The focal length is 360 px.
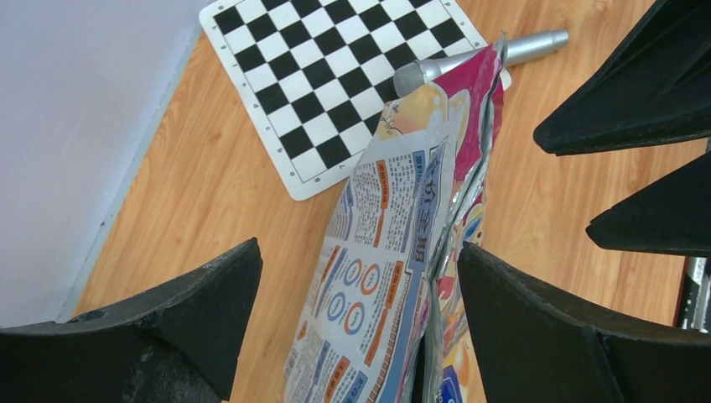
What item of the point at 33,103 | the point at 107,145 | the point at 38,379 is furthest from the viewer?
the point at 107,145

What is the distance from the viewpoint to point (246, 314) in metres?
0.132

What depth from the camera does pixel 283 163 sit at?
19.12 inches

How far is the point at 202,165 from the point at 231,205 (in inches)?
2.83

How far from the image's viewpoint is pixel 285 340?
44.4 cm

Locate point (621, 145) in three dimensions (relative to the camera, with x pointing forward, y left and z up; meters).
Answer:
(0.110, -0.080, 0.018)

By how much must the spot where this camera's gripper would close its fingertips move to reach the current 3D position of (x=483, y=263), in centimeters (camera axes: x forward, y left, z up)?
(-2.9, -4.2, -0.2)

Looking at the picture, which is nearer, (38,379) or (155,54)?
(38,379)

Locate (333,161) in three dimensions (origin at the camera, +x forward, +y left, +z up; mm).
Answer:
(482, 38, 57)

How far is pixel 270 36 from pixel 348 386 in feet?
1.575

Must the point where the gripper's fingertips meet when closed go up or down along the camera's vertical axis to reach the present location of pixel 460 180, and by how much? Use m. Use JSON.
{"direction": "up", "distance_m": 0.028}

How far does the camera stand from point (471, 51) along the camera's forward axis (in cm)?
47.0

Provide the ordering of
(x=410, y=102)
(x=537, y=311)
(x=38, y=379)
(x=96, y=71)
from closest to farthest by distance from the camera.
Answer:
(x=38, y=379) → (x=537, y=311) → (x=410, y=102) → (x=96, y=71)

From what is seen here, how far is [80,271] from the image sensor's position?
1.568ft

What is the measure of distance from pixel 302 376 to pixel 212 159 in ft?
1.054

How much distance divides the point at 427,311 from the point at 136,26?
19.95 inches

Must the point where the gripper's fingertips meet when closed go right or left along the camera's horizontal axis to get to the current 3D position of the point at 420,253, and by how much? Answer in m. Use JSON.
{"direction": "right", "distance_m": 0.035}

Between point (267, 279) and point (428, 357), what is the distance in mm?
343

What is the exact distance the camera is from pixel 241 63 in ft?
1.700

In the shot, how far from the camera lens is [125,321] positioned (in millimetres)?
69

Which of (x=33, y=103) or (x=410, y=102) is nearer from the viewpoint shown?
(x=410, y=102)

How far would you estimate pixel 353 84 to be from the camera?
1.643 ft

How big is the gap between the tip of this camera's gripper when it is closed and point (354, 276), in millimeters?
151

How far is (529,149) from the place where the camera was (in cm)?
46.8

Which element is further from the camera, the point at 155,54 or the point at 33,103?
the point at 155,54

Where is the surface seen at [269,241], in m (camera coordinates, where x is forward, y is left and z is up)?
(0.468, 0.120, -0.047)

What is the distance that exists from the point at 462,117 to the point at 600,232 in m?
0.084
